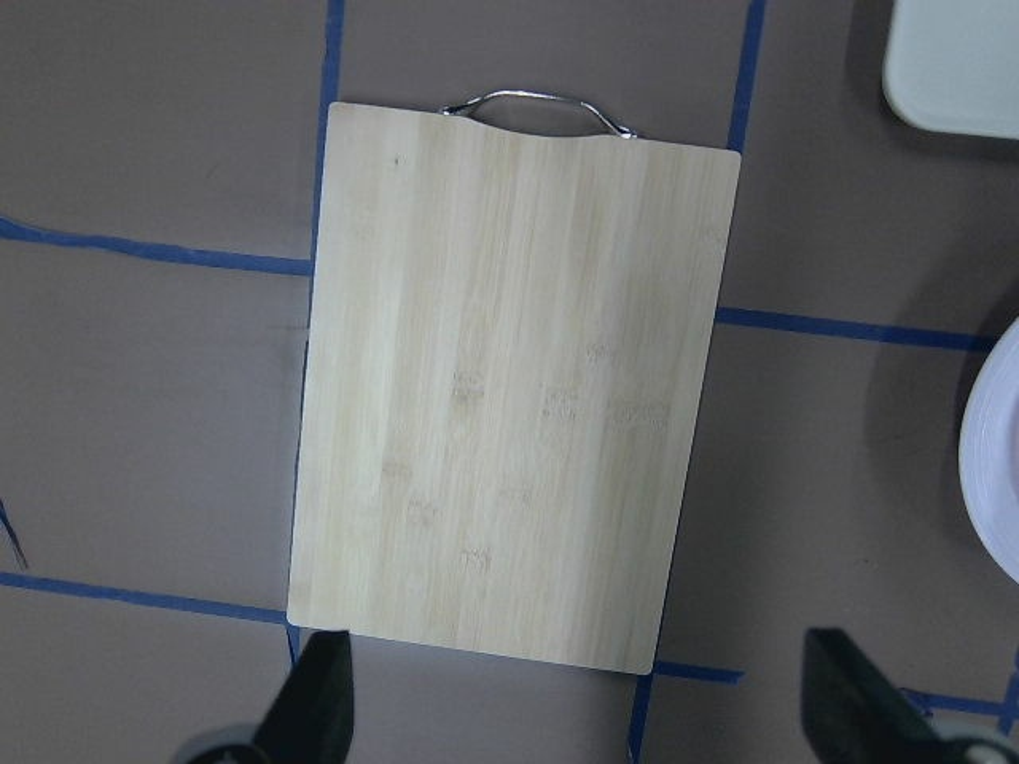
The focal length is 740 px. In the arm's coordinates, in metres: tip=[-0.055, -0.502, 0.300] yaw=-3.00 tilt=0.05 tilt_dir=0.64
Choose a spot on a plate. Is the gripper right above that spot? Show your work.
Plate: pixel (989, 441)
Where the gripper would land: (558, 411)
Gap right in the image ≈ 0.249 m
Gap up in the image ≈ -0.017 m
Image right, in the arm's axes = (cos(yaw), sin(yaw)) = (cos(-3.00), sin(-3.00)) = (-0.990, -0.141)
Image up, in the arm's axes = (-sin(yaw), cos(yaw)) = (0.141, -0.990)
Move = gap right × image right + gap up × image up = 0.249 × (-0.990, -0.141) + (-0.017) × (0.141, -0.990) = (-0.249, -0.018) m
New position = tip + move = (-0.055, -0.502) + (-0.249, -0.018) = (-0.304, -0.520) m
Distance to move = √((-0.249)² + (-0.018)²) = 0.250 m
Lined up (within 0.02 m)? 0.250 ≥ 0.02, so no
